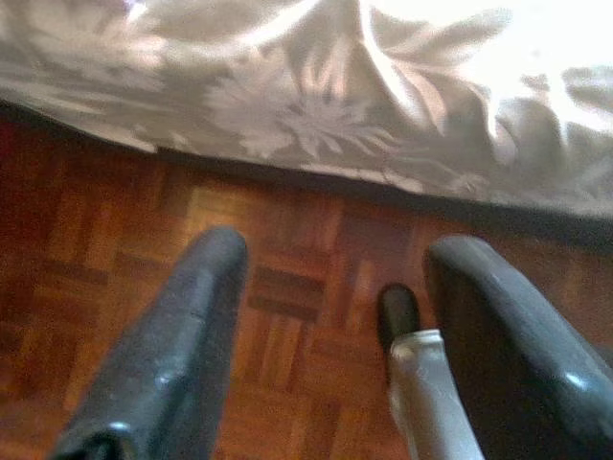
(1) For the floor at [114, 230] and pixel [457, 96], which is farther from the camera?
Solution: That would be the floor at [114, 230].
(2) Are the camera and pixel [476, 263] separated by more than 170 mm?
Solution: No
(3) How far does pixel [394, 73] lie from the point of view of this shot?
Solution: Around 263 mm.
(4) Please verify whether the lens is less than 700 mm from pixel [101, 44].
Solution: Yes
